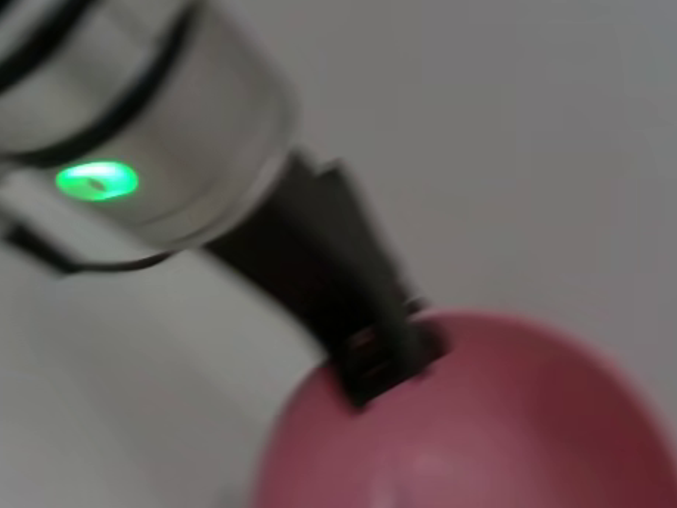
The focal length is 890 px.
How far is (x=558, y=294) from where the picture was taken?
0.45m

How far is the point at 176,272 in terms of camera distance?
0.57m

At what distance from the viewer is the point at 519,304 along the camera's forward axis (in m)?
0.46

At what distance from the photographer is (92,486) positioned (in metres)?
0.41

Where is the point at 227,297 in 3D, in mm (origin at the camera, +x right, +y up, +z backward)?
(-71, -28, -574)

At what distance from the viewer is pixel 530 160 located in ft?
1.46

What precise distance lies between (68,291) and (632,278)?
1.003ft

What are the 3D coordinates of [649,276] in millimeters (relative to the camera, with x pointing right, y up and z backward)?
(145, -11, -418)

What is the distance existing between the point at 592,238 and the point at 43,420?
0.905 ft

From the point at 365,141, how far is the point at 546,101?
108 millimetres

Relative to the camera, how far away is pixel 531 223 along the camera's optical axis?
17.68 inches

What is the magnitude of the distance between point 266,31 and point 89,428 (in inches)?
9.72

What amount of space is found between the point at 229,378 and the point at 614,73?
26.2cm

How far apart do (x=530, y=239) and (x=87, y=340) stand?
241mm

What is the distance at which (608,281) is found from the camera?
0.43 metres

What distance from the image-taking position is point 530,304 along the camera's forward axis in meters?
0.45

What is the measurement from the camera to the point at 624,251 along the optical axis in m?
0.42

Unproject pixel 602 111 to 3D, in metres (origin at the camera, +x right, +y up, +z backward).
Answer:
(0.124, 0.067, -0.420)
